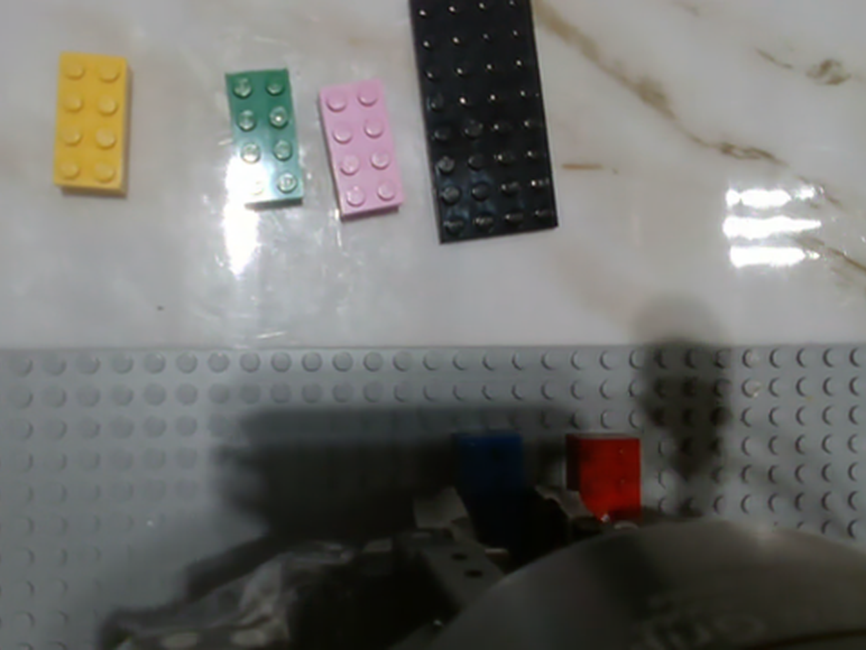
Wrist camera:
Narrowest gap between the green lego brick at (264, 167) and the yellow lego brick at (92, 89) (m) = 0.023
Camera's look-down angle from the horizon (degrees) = 78
